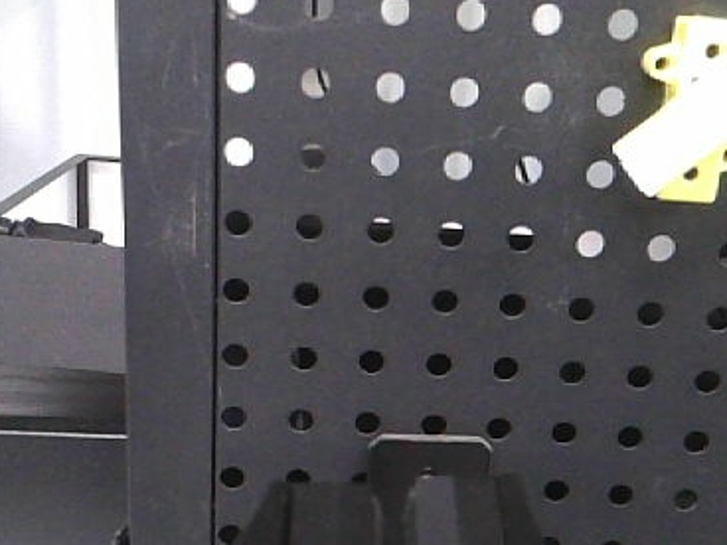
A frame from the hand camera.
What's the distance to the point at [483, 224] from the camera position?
Around 21.4 centimeters.

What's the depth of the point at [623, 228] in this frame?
21.3 centimeters.

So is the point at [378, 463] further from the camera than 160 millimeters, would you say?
yes

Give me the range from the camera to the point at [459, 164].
21.2 centimeters, roughly.

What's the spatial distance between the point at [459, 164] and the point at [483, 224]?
It comes to 1.4 centimeters.

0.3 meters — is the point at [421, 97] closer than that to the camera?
yes

